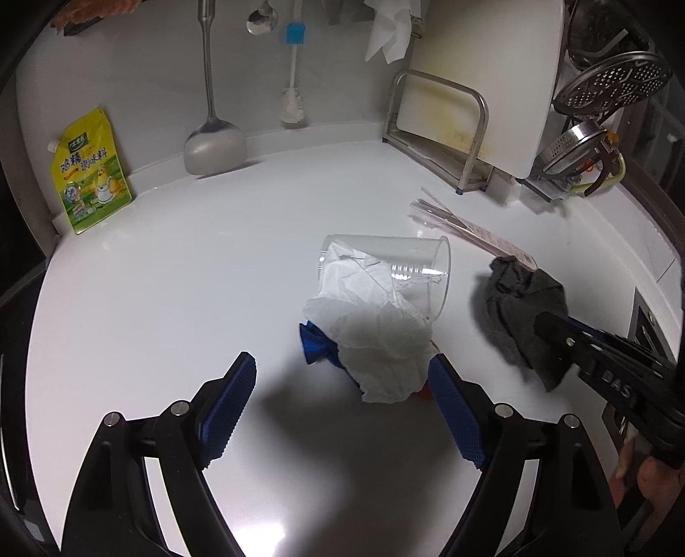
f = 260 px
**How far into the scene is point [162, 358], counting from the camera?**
6.7 inches

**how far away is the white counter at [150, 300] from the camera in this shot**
7.9 inches

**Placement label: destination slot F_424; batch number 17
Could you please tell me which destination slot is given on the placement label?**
The destination slot given is F_424.

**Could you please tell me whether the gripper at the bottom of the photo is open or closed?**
It is open.

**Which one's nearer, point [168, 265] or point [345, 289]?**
Point [345, 289]

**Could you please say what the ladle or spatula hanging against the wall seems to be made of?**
It seems to be made of metal, most likely stainless steel.

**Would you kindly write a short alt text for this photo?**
A gripper reaches toward crumpled white tissue and a clear plastic cup lying on a white kitchen counter.

